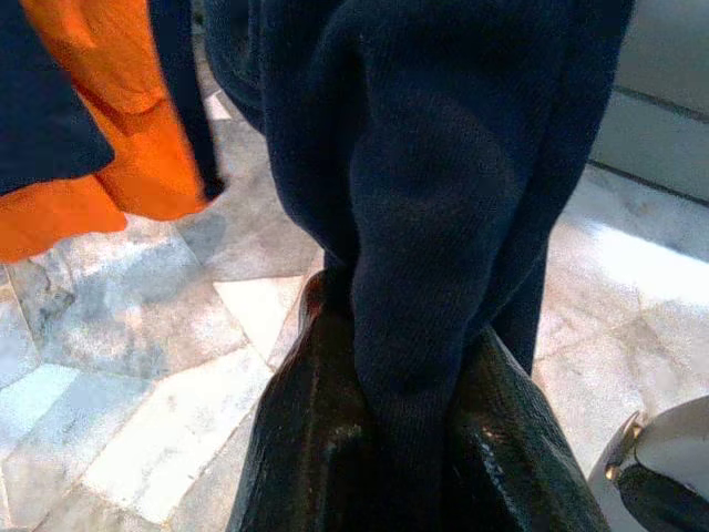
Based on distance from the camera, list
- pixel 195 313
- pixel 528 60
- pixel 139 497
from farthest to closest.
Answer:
pixel 195 313, pixel 139 497, pixel 528 60

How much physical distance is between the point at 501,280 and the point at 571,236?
0.91m

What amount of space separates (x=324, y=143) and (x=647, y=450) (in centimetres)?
37.0

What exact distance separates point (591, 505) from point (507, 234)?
36 millimetres

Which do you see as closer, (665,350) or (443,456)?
(443,456)

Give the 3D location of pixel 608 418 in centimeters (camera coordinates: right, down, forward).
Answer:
(39.6, 24.2, 69.9)

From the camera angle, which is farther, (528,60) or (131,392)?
(131,392)

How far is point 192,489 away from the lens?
655 mm

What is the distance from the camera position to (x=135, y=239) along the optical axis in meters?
0.87

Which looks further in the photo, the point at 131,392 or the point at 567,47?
the point at 131,392

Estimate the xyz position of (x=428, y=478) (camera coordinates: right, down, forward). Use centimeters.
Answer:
(1.0, 2.9, 6.1)

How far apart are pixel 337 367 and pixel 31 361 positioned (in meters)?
0.90

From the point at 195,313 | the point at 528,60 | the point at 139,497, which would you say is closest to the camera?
the point at 528,60

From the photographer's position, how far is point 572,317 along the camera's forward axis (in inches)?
31.08

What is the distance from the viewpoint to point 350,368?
6.2 centimetres

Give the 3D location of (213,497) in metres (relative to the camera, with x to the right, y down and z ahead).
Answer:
(-0.212, 0.340, 0.649)

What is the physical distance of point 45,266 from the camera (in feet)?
2.78

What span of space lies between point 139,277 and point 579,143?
887mm

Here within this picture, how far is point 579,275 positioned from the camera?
83.4 centimetres

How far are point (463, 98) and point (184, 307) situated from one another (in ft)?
2.67

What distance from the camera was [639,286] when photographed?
821mm

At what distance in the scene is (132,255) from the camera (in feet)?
2.80

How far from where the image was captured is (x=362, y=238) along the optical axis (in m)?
0.06
